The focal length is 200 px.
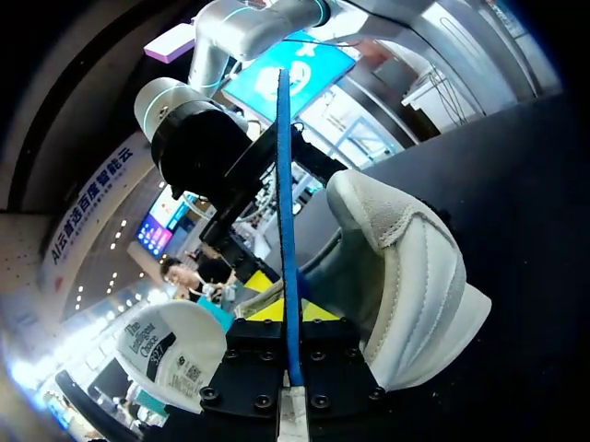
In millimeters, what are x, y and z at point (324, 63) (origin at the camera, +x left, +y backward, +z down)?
(-266, -1260, -1416)

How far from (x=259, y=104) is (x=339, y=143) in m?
1.18

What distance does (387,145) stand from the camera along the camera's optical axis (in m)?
2.33

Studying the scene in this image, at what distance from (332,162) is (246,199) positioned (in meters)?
0.08

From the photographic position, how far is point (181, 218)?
208.83 inches

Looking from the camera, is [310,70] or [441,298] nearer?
[441,298]

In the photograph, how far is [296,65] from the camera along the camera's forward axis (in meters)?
1.25

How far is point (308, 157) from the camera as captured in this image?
0.507ft

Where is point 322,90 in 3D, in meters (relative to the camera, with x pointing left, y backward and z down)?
(-0.231, -1.300, -1.095)

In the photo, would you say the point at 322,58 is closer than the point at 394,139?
Yes

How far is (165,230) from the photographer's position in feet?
17.41

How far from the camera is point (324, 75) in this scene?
4.198 feet

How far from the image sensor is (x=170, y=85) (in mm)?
173

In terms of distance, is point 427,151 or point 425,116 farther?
point 425,116

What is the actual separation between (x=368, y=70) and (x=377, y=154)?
1746 millimetres

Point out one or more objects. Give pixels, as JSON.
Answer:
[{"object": "labelled tongue", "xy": [171, 345]}, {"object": "insole", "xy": [286, 184]}]

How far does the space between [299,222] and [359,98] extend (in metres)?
1.49

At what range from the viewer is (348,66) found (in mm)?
1268
